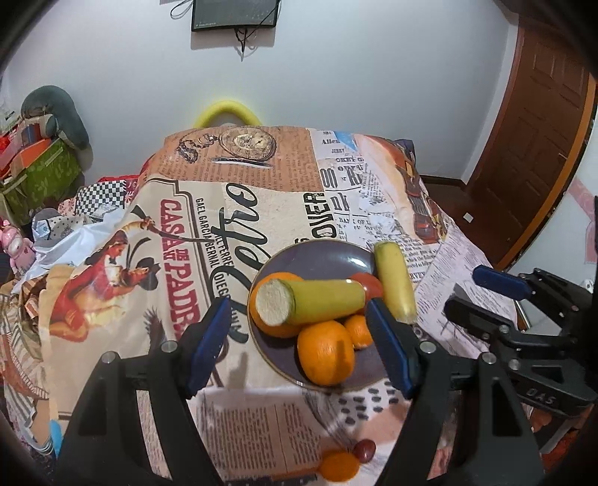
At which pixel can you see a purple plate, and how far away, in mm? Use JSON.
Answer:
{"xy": [321, 258], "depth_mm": 300}

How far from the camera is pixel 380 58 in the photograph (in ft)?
3.088

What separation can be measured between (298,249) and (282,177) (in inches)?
8.08

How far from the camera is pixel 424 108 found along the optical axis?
48.14 inches

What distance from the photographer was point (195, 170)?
38.4 centimetres

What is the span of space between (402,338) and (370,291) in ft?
0.522

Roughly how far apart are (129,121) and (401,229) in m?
1.368

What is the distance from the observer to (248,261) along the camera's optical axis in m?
0.300

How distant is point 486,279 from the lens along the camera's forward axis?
143 millimetres

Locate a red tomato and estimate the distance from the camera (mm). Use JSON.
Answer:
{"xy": [370, 286], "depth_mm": 237}

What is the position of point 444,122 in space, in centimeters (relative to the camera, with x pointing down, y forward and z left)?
(-90.3, 132.0, -109.6)

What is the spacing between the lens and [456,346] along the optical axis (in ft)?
0.773

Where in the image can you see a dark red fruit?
(364, 449)

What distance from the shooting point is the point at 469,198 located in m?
1.731

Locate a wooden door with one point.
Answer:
(538,142)

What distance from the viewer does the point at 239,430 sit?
0.507 ft

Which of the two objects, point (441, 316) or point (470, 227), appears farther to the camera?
point (470, 227)

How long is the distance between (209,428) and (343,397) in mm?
137

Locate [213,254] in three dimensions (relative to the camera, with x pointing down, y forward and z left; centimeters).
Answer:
(1.8, 30.1, 11.9)

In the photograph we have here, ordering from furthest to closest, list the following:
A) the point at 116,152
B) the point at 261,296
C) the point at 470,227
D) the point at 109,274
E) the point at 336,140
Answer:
the point at 470,227 → the point at 116,152 → the point at 336,140 → the point at 109,274 → the point at 261,296

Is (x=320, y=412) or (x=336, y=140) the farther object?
(x=336, y=140)
